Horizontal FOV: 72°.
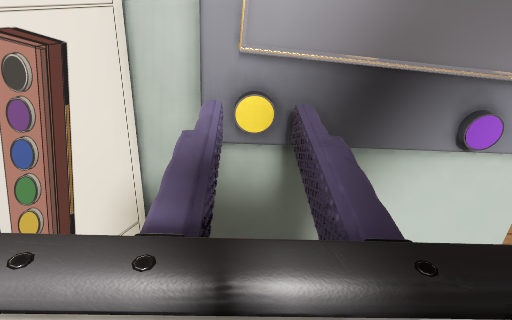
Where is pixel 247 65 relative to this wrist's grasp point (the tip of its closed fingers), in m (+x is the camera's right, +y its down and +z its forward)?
(-0.006, -0.035, 0.007)

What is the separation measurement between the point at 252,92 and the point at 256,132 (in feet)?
0.08

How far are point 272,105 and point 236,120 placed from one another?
2.4 centimetres

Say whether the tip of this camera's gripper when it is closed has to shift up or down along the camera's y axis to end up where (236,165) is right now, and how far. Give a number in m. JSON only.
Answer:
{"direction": "down", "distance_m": 0.026}

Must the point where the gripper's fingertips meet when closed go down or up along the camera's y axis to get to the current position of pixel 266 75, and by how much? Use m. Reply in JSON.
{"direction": "up", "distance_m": 0.030}

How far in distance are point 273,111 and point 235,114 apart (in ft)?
0.08

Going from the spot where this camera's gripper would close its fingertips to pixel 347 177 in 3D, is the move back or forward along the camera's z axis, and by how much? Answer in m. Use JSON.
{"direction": "back", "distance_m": 0.079}

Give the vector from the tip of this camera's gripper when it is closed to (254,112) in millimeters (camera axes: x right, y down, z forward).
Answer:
(-2, -7, 12)

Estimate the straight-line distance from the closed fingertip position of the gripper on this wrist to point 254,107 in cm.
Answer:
1.5

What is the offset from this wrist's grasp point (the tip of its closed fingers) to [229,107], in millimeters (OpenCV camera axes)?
(-18, -11, 19)

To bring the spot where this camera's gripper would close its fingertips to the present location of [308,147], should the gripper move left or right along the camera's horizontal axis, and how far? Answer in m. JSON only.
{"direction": "right", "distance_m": 0.023}

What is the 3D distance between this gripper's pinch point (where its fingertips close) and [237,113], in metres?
0.02

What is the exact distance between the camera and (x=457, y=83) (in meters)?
0.23

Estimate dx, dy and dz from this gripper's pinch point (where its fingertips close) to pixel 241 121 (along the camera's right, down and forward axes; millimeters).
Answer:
(-10, -2, 14)

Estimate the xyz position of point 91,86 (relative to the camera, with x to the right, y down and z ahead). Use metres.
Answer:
(-0.093, -0.042, 0.200)

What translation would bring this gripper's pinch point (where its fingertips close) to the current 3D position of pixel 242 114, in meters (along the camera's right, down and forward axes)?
(-0.009, -0.006, 0.012)

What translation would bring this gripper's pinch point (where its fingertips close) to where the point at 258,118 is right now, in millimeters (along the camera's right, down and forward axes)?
(0, -4, 14)

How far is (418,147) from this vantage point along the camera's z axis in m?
0.24

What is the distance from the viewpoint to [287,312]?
6.4 cm

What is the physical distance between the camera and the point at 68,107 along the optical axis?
0.19 meters
